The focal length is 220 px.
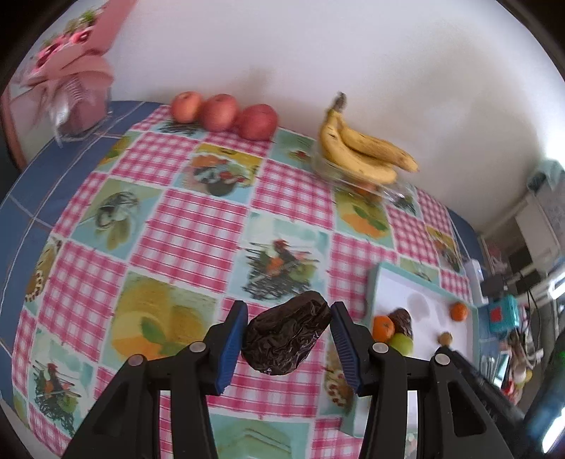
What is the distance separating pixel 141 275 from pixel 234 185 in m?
0.18

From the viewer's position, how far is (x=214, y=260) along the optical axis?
0.790 feet

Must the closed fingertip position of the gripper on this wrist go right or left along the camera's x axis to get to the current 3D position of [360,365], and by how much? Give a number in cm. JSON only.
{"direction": "right", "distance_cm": 2.7}

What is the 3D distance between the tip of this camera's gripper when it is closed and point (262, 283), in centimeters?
11.7

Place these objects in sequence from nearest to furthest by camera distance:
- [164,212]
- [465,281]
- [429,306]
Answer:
[164,212], [429,306], [465,281]

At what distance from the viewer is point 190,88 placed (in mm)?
349

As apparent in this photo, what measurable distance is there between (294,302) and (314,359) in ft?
0.48

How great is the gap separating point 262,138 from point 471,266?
54.6 centimetres

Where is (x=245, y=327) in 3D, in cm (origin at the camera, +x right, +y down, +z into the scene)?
(-2.1, 4.1, 10.7)

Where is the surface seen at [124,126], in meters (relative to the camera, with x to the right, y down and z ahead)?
(-0.337, -0.255, 0.302)

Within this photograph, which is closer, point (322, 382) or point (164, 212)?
point (322, 382)

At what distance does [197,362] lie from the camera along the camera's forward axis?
66 mm

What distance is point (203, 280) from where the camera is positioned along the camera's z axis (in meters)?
0.23

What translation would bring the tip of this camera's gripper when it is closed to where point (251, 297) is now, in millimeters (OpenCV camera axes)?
(-38, 19, 103)

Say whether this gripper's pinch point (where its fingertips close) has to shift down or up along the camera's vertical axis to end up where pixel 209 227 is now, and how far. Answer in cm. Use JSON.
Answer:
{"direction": "up", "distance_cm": 6.0}

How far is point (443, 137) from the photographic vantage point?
1.166ft

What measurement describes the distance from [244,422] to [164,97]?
0.62 metres

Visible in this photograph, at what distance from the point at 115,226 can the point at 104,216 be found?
28mm

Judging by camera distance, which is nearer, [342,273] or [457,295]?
[342,273]

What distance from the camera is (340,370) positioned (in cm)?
21.8

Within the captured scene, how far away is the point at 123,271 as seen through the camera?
0.20 meters

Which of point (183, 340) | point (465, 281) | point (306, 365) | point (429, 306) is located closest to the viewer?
point (183, 340)

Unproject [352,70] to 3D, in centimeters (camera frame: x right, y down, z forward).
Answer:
(12.7, -34.1, 29.6)

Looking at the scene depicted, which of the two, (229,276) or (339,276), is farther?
(339,276)

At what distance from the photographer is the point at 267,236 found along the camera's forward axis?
27.5 cm

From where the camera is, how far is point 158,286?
0.671ft

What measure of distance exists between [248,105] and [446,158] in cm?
48.2
